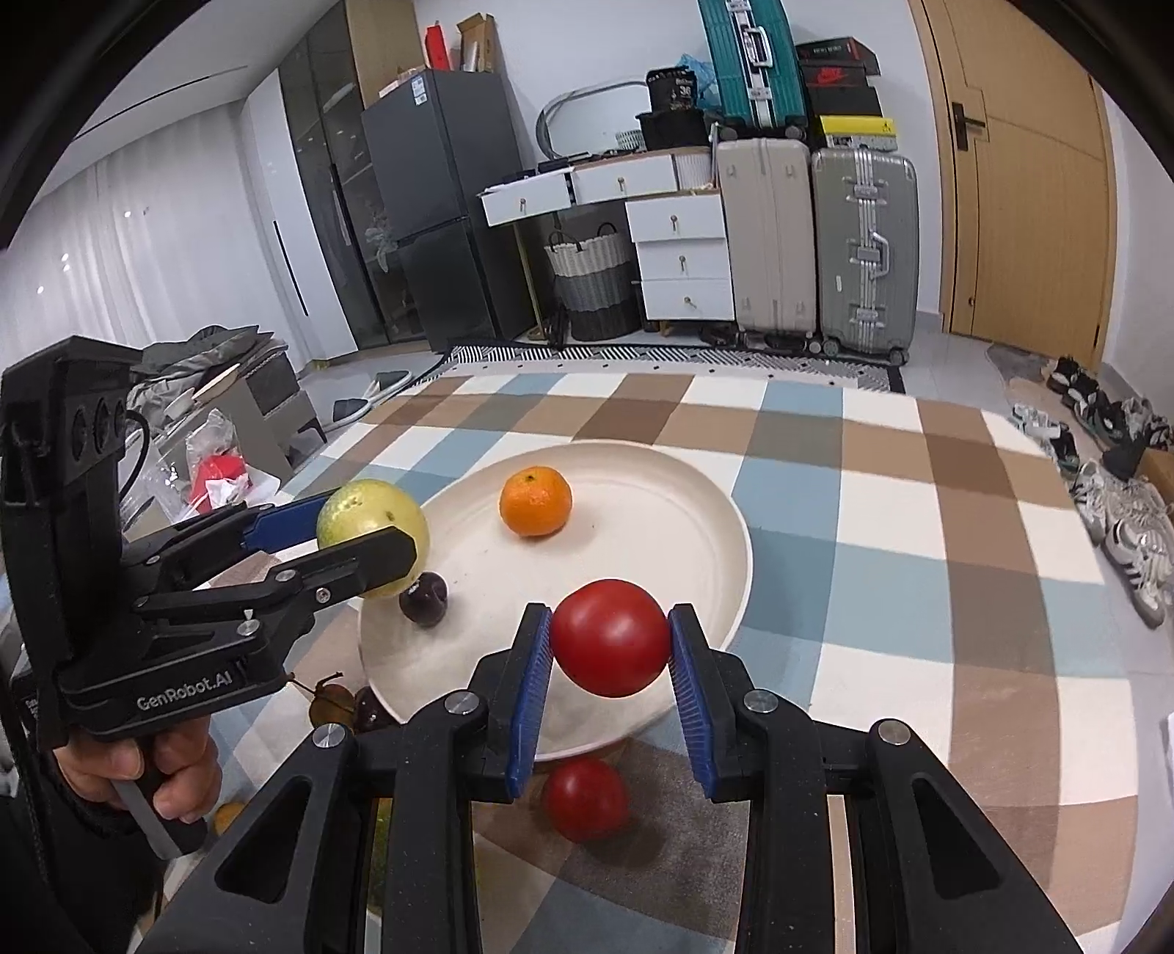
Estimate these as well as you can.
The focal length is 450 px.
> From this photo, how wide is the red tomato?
roughly 0.033 metres
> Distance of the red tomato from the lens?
Its depth is about 0.114 metres.
